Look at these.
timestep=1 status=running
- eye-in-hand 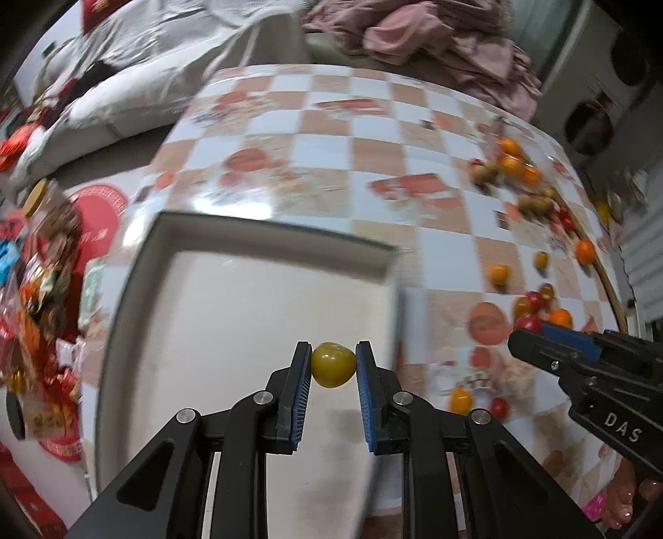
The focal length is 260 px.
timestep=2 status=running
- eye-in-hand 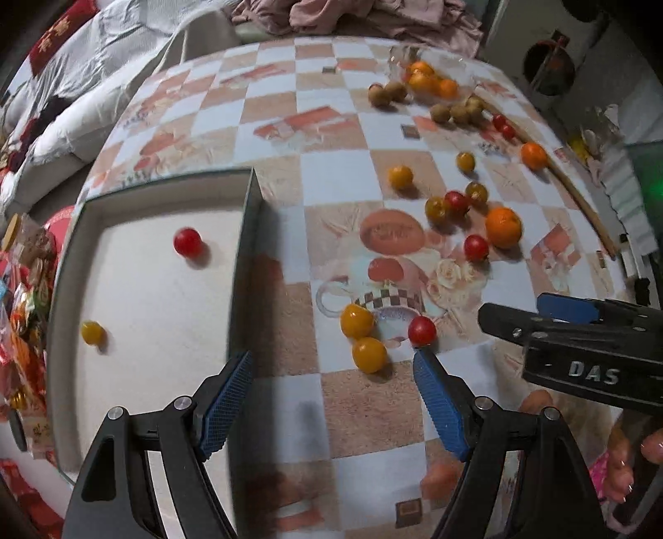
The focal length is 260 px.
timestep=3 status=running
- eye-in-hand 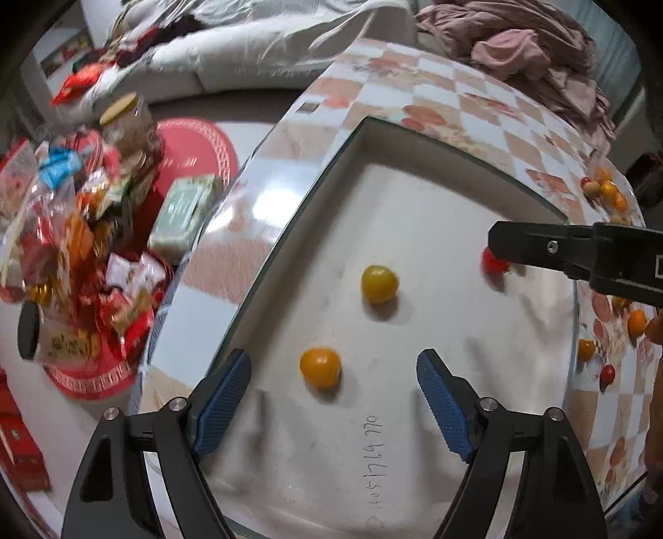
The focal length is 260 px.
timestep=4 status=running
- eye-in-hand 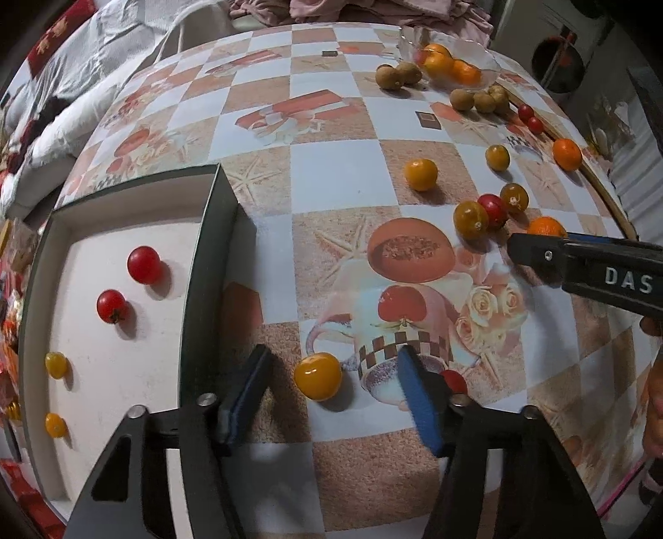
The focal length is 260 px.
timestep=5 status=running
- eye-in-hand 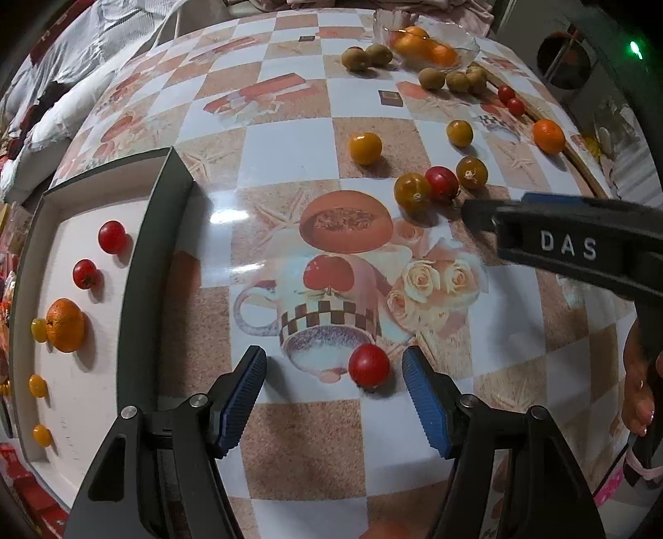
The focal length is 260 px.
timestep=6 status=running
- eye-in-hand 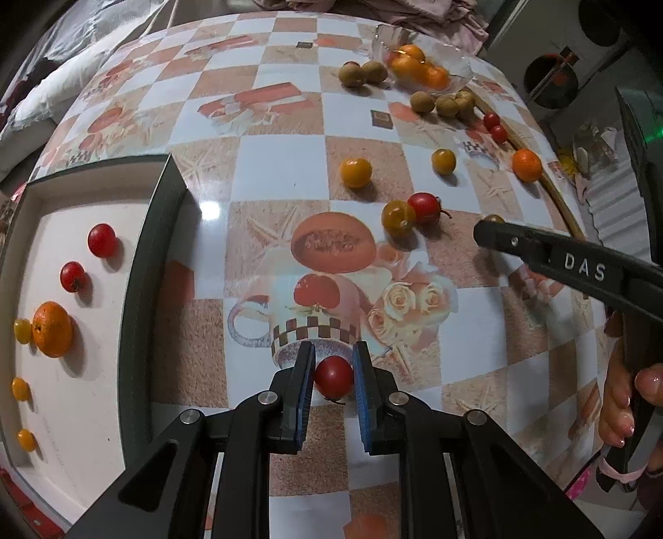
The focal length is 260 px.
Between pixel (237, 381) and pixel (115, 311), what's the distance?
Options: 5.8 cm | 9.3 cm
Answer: 9.3 cm
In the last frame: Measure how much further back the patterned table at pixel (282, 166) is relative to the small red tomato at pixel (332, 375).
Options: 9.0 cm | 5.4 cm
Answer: 5.4 cm
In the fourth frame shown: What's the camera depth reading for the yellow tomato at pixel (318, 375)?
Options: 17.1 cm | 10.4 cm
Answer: 10.4 cm
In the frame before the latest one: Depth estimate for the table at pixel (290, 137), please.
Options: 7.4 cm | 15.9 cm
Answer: 15.9 cm
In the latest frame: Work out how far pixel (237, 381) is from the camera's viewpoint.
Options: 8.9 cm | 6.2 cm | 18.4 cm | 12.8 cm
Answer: 12.8 cm
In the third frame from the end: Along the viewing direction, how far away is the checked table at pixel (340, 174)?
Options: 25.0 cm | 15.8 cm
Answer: 15.8 cm
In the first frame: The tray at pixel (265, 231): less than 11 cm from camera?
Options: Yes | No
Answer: No
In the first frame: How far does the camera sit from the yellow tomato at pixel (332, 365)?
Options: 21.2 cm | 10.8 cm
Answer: 10.8 cm
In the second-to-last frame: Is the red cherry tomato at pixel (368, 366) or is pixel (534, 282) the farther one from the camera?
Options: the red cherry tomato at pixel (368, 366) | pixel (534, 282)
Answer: pixel (534, 282)
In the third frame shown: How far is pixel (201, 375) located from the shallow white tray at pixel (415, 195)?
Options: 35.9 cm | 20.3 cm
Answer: 20.3 cm
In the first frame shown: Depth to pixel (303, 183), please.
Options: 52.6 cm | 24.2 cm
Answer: 24.2 cm
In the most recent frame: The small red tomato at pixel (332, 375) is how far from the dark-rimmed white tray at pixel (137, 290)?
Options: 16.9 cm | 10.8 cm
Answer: 10.8 cm
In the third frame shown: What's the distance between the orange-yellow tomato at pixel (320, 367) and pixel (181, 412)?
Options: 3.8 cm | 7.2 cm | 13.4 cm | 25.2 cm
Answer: 7.2 cm
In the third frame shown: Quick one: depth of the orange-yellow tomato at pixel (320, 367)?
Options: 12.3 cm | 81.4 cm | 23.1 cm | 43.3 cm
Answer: 12.3 cm
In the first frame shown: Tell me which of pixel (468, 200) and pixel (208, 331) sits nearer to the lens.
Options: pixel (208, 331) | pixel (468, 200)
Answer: pixel (208, 331)
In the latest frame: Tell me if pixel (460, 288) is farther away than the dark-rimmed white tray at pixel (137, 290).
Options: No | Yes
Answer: Yes
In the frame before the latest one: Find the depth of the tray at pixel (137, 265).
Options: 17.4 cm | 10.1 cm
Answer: 10.1 cm
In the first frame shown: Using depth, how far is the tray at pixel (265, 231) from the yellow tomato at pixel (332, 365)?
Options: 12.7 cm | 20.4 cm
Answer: 12.7 cm
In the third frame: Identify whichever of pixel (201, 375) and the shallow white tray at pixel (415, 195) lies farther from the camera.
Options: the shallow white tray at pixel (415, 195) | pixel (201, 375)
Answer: the shallow white tray at pixel (415, 195)
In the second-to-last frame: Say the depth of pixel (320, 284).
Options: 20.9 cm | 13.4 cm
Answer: 13.4 cm
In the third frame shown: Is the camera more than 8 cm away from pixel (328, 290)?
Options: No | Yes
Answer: Yes
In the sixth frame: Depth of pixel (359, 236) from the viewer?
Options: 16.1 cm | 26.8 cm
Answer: 16.1 cm
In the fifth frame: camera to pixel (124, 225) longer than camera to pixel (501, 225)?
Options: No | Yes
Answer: Yes
